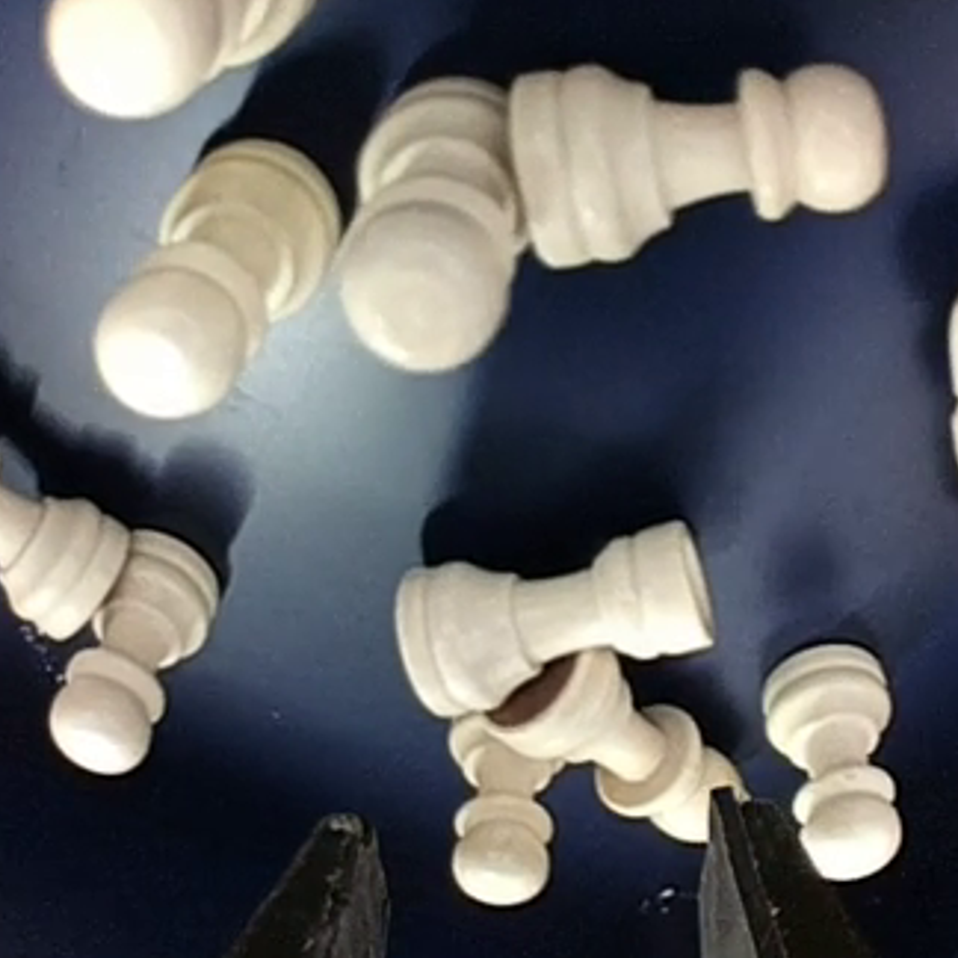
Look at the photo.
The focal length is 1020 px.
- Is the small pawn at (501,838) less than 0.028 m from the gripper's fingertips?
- yes
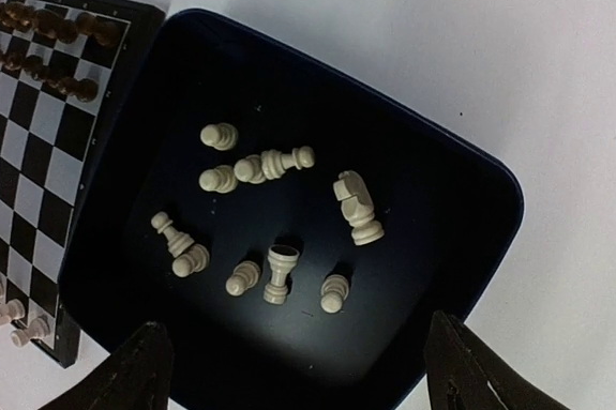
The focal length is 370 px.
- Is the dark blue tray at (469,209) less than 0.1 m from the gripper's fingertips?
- no
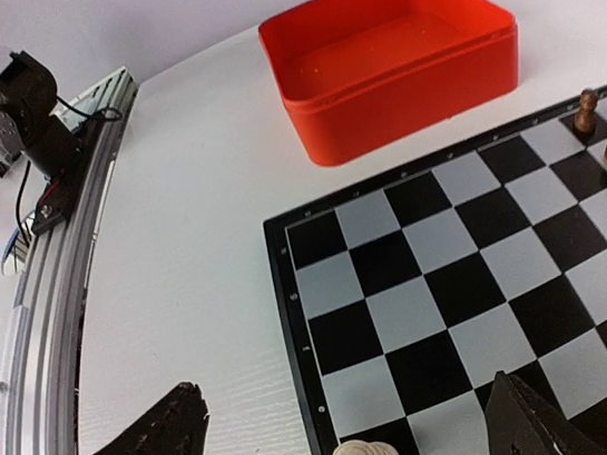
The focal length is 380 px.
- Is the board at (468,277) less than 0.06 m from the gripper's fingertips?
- no
